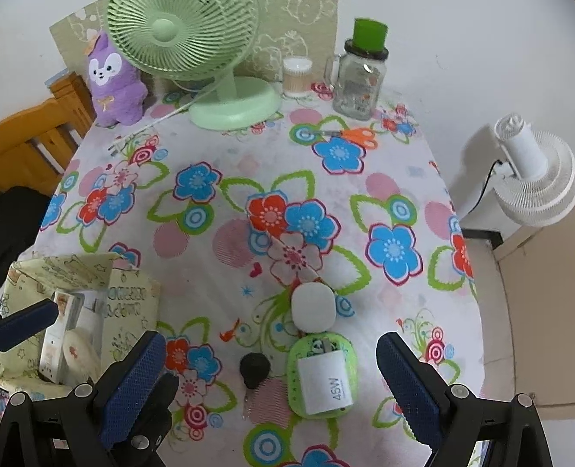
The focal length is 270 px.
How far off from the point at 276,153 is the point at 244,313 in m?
0.245

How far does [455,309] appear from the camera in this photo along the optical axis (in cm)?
28.4

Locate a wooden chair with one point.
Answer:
[14, 146]

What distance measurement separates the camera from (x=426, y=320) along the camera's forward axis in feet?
0.912

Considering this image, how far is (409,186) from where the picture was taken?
0.376 metres

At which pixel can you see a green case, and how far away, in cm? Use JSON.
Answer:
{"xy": [294, 389], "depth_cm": 23.8}

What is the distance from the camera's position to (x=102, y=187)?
0.373 meters

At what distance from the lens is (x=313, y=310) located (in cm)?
27.0

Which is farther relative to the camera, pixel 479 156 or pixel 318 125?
pixel 479 156

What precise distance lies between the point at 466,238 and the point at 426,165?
1057 millimetres

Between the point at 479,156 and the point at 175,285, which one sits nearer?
the point at 175,285

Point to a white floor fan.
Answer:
(532,172)

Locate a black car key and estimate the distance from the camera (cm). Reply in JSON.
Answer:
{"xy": [254, 371], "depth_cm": 24.8}

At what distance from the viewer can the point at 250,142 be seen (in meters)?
0.412

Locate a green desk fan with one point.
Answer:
[186, 30]

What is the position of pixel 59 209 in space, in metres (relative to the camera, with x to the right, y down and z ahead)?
(-0.414, -0.058, 0.355)

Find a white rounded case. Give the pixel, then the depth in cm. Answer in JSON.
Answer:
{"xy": [313, 308], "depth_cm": 27.1}

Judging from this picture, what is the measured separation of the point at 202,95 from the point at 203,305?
1.217 feet

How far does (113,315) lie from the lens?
0.183 metres

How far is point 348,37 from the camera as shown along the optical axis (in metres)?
0.422

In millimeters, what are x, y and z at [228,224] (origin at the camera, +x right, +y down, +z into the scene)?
(-76, -12, 336)

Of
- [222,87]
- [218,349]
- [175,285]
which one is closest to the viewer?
[218,349]

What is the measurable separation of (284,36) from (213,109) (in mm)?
212
